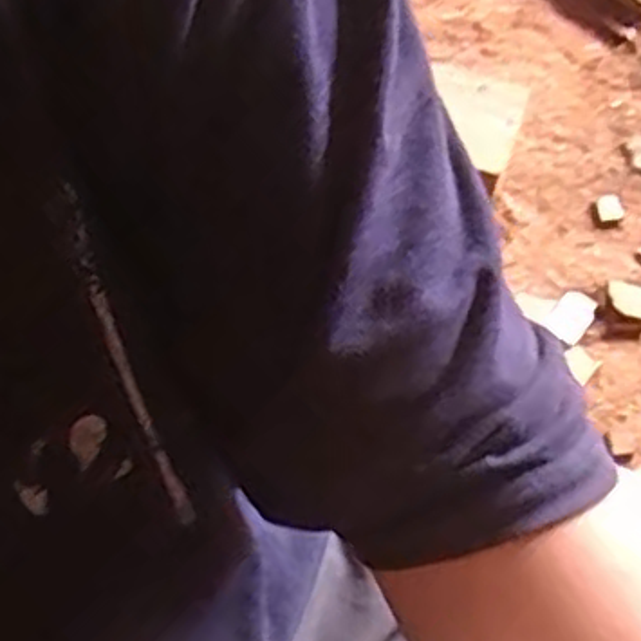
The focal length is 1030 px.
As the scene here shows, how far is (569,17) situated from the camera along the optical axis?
1060 mm

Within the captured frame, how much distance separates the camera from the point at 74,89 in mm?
297

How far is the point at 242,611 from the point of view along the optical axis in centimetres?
40.7

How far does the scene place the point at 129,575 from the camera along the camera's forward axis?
0.349 m

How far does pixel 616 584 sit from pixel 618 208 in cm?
68.3

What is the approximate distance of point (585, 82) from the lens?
39.88 inches

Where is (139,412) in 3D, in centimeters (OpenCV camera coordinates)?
(-5.6, 2.8, 31.5)

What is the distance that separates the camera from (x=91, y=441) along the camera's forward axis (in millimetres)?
324

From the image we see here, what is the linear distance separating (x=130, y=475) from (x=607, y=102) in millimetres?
776

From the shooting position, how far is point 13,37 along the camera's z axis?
293mm

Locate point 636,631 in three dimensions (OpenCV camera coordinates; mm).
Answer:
(83, 82, 273)

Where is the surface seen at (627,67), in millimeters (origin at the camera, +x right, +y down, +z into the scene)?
(297, -245, 1008)

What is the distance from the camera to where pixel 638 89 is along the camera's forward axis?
3.273 feet

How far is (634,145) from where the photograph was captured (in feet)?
3.121
